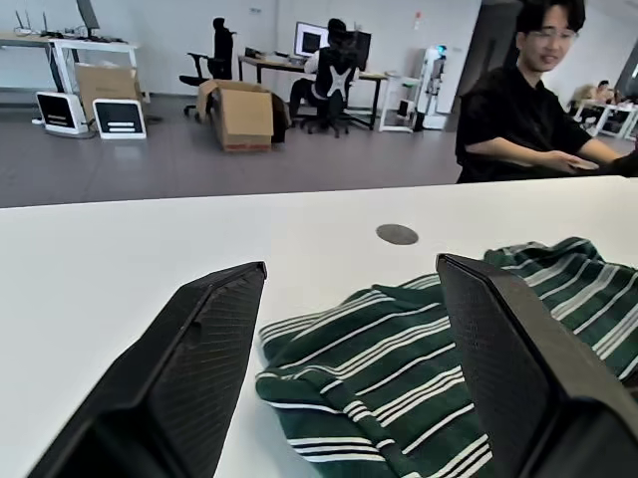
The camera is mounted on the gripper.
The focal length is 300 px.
Q: Camera-to-spot at pixel (560, 35) range in millimetres? Just the number.
A: 981
Q: Could you estimate how far the spot at pixel (440, 331) is from the camera in millimetres? Just the number.
A: 256
Q: From where the camera is, is the spot at pixel (44, 350) the more distant one compared to the spot at pixel (46, 300)?
A: Nope
Q: Need depth of the spot at pixel (158, 224) from the camera. (in millimetres) Just the number.
A: 357
Q: Identify the one closer to the camera: the spot at pixel (330, 411) or the spot at pixel (400, 258).
A: spot at pixel (330, 411)
Q: How distant is the spot at pixel (560, 35) from the spot at pixel (440, 331) in millimetres? Just the number.
A: 1270
